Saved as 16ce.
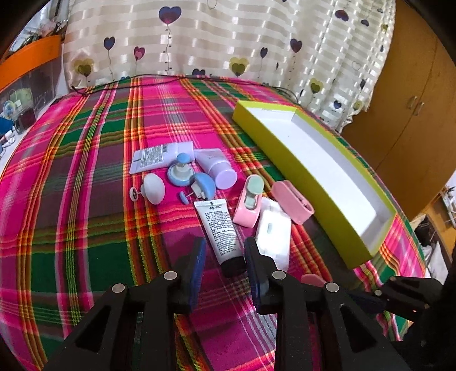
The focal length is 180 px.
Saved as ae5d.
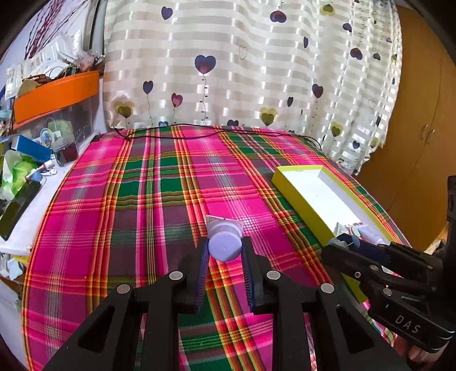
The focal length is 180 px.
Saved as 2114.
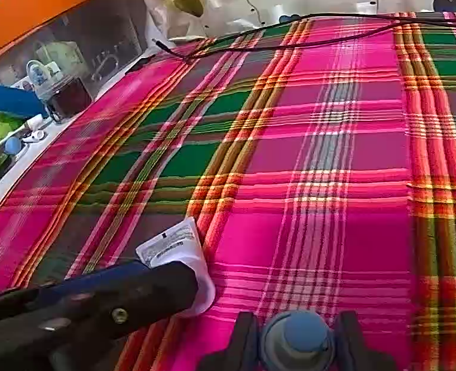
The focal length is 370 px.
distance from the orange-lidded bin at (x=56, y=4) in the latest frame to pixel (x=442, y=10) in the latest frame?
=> That's roughly 52 centimetres.
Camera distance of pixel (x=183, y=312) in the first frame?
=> That's 7 centimetres.
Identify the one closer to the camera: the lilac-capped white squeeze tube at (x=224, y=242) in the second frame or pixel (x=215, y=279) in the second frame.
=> I'd say the lilac-capped white squeeze tube at (x=224, y=242) in the second frame.
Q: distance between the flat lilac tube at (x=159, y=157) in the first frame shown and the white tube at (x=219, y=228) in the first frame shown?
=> It comes to 9 centimetres.
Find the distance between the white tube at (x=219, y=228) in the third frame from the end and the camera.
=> About 13 centimetres.
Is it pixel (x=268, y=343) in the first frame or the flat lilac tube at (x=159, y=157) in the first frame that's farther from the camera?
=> It would be the flat lilac tube at (x=159, y=157) in the first frame.
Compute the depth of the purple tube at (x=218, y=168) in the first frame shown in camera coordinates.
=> 16 centimetres, roughly.
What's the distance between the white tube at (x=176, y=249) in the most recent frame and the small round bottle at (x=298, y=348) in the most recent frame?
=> About 9 centimetres.
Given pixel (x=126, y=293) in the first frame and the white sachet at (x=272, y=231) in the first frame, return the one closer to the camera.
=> Going with pixel (x=126, y=293) in the first frame.
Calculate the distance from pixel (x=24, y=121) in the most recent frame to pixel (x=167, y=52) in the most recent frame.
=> About 25 centimetres, straight-line.
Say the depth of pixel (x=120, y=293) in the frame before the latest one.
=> Approximately 6 centimetres.
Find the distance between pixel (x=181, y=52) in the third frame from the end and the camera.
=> About 39 centimetres from the camera.
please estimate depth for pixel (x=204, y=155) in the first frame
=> Approximately 18 centimetres.
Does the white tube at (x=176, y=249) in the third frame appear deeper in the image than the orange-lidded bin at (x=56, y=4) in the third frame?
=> no
